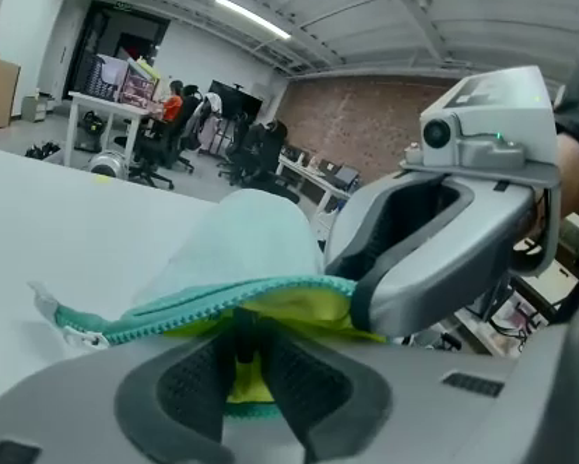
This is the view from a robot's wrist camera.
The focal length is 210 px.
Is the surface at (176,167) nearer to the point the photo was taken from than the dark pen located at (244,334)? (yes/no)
no
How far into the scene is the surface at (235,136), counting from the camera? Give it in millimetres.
around 3155 mm
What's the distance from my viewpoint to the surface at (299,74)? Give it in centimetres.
around 396.7 cm
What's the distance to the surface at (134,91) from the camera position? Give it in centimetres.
around 113.5 cm
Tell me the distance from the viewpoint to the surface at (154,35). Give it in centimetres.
around 258.1 cm
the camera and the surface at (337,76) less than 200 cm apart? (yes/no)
no
